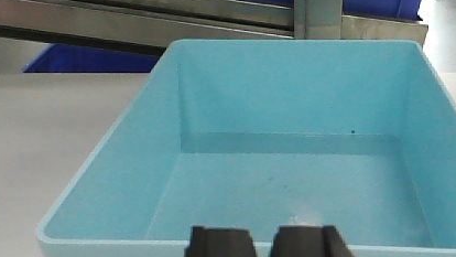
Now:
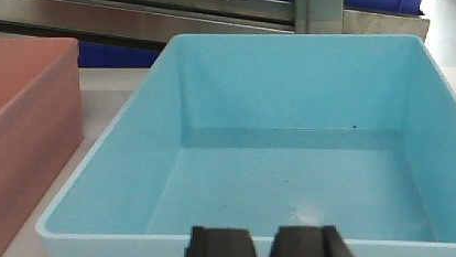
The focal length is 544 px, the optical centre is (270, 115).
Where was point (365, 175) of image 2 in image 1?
[363, 181]
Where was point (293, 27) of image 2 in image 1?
[292, 32]
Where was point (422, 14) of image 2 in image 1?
[420, 20]
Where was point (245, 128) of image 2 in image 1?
[244, 133]
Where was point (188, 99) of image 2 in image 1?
[188, 104]
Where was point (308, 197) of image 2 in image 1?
[307, 203]
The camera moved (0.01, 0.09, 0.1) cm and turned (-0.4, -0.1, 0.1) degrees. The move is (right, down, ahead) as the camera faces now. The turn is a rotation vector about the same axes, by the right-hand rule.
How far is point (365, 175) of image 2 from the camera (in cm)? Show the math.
In image 1: (363, 181)
Lens distortion: small
Corrected for the turn = (363, 181) rotated by (0.4, 0.1, -0.1) degrees = (364, 177)
Parallax in y = 177 - 175 = 2 px, too small to triangulate
Depth by eye ≈ 47.9 cm
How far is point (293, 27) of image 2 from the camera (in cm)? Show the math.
In image 1: (292, 32)
Lens distortion: small
Corrected for the turn = (292, 32) rotated by (0.4, 0.1, -0.1) degrees = (293, 28)
Parallax in y = 28 - 27 = 1 px, too small to triangulate
Depth by eye ≈ 73.2 cm
